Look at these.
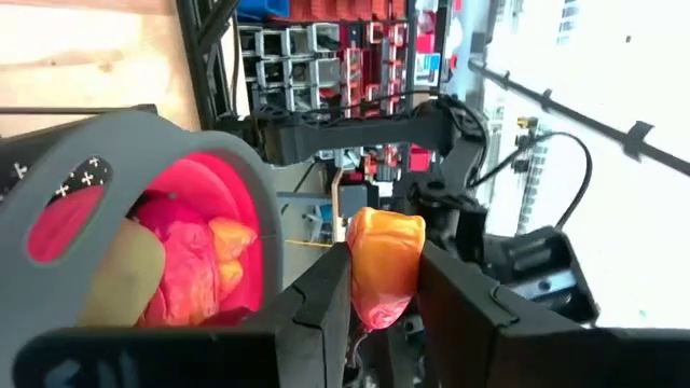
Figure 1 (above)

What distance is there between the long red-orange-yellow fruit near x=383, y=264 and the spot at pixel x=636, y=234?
About 3.20 m.

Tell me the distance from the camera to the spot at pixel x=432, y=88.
Its depth is about 2.09 m.

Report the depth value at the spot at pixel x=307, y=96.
About 2.11 m from the camera.

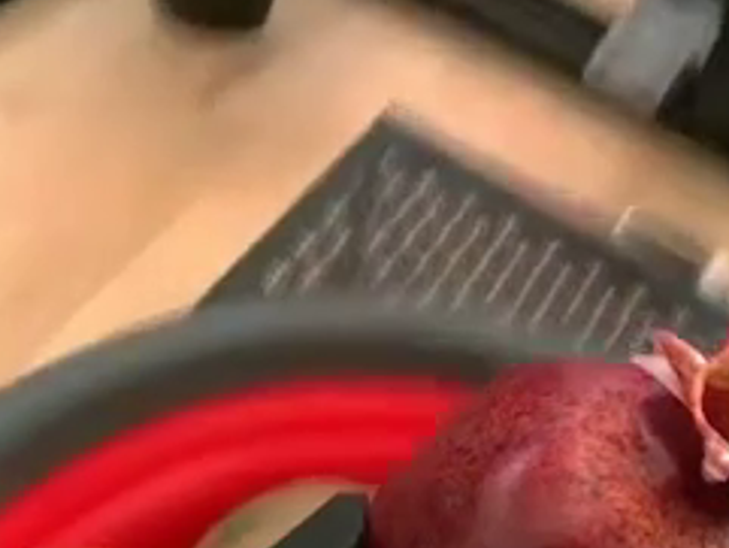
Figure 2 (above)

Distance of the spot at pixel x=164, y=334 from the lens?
Looks like 0.17 m.

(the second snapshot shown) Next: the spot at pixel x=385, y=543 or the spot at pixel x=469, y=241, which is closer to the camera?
Pretty sure it's the spot at pixel x=385, y=543.

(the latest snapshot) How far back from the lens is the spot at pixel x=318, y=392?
I'd say 0.19 m.

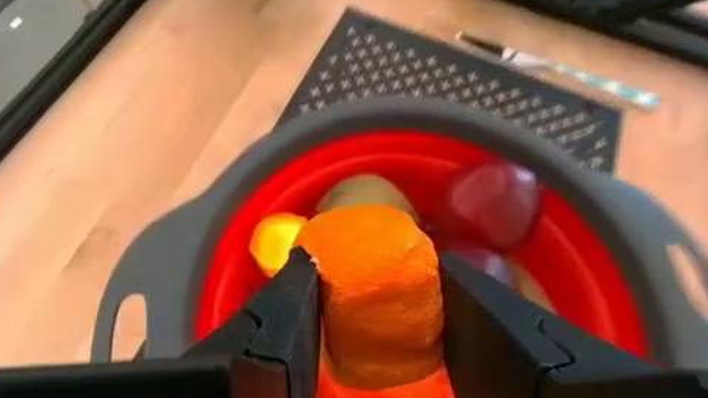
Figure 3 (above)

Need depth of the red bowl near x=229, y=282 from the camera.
Estimated at 0.19 m.

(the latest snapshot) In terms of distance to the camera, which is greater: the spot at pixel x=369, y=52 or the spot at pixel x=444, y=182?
That's the spot at pixel x=369, y=52.

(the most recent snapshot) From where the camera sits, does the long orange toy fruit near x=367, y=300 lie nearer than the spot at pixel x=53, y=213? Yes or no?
Yes

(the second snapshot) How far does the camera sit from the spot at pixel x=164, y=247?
The spot at pixel x=164, y=247 sits about 0.47 m away.

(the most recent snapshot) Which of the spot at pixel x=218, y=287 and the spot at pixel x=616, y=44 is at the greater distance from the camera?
The spot at pixel x=616, y=44, it's more distant.

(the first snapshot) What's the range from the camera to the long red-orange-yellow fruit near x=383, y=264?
The long red-orange-yellow fruit near x=383, y=264 sits about 0.10 m away.

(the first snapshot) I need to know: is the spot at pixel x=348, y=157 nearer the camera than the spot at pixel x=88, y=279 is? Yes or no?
No

